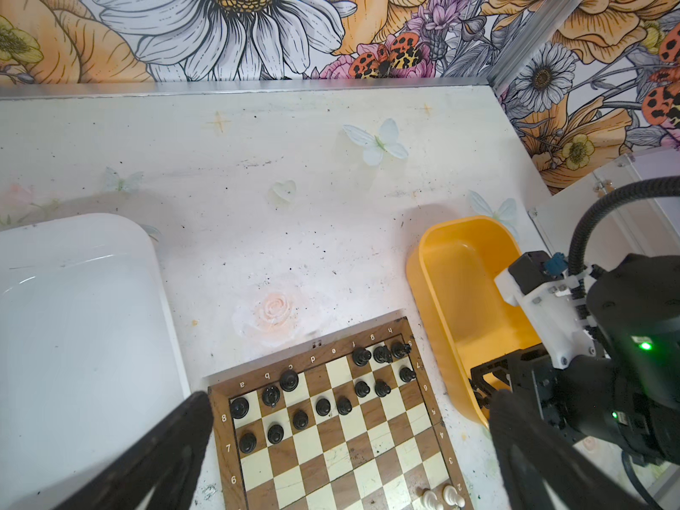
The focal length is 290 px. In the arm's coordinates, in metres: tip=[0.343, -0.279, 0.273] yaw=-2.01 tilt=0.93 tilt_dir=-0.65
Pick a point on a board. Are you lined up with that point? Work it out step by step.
Board: pixel (369, 457)
Going straight down, the gripper lands at: (287, 396)
Gap right in the picture ≈ 0.092 m
Gap up in the picture ≈ -0.056 m
Picture right, in the arm's axes = (cos(yaw), sin(yaw)) = (cos(-2.01), sin(-2.01)) = (-0.425, -0.905)
Picture up, in the arm's axes = (-sin(yaw), cos(yaw)) = (0.905, -0.425)
Move = gap right * picture right + gap up * picture up = 0.092 * (-0.425, -0.905) + (-0.056) * (0.905, -0.425) = (-0.090, -0.059) m
New position = tip + move = (0.343, -0.279) + (-0.090, -0.059) = (0.253, -0.338) m
Length of the move = sqrt((-0.090)^2 + (-0.059)^2) = 0.108 m
Lined up (within 0.02 m)? 0.108 >= 0.02, so no
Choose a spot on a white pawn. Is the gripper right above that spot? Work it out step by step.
White pawn: pixel (452, 493)
Going straight down, the gripper lands at: (287, 396)
Gap right in the picture ≈ 0.183 m
Gap up in the picture ≈ -0.091 m
Picture right, in the arm's axes = (cos(yaw), sin(yaw)) = (cos(-2.01), sin(-2.01)) = (-0.425, -0.905)
Picture up, in the arm's axes = (-sin(yaw), cos(yaw)) = (0.905, -0.425)
Move = gap right * picture right + gap up * picture up = 0.183 * (-0.425, -0.905) + (-0.091) * (0.905, -0.425) = (-0.160, -0.127) m
New position = tip + move = (0.343, -0.279) + (-0.160, -0.127) = (0.183, -0.406) m
Length of the move = sqrt((-0.160)^2 + (-0.127)^2) = 0.204 m
Lined up (within 0.02 m)? 0.204 >= 0.02, so no
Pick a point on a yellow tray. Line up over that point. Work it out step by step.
Yellow tray: pixel (477, 328)
Going straight down, the gripper lands at: (287, 396)
Gap right in the picture ≈ 0.264 m
Gap up in the picture ≈ 0.079 m
Picture right, in the arm's axes = (cos(yaw), sin(yaw)) = (cos(-2.01), sin(-2.01)) = (-0.425, -0.905)
Picture up, in the arm's axes = (-sin(yaw), cos(yaw)) = (0.905, -0.425)
Move = gap right * picture right + gap up * picture up = 0.264 * (-0.425, -0.905) + 0.079 * (0.905, -0.425) = (-0.041, -0.272) m
New position = tip + move = (0.343, -0.279) + (-0.041, -0.272) = (0.302, -0.551) m
Length of the move = sqrt((-0.041)^2 + (-0.272)^2) = 0.275 m
Lined up before moving (within 0.02 m)? 0.275 >= 0.02, so no
